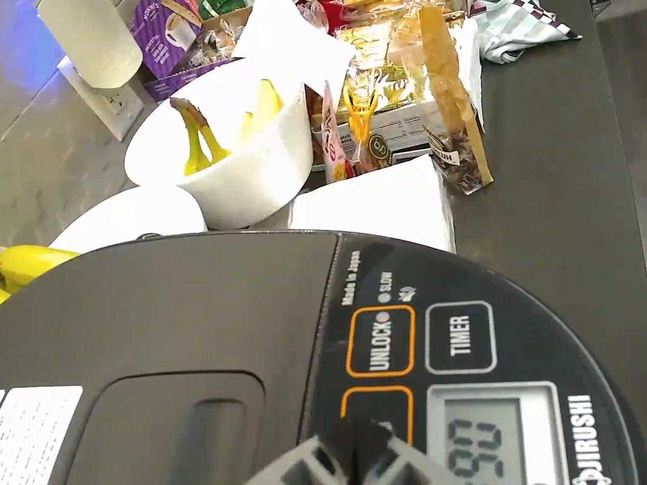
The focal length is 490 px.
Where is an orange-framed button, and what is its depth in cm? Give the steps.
Pixel: (387, 403)
Edge pixels: (341, 414), (412, 414)
Apparent span = 412 - 341 = 71 px
Real span ≈ 1.8 cm
Distance from the camera = focal length * real span / apparent span = 490 * 1.8 / 71 = 12.4 cm
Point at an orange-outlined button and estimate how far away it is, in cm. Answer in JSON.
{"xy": [391, 312], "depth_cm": 13.8}
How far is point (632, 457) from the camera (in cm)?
10.3
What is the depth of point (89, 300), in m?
0.18
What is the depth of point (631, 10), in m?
2.07
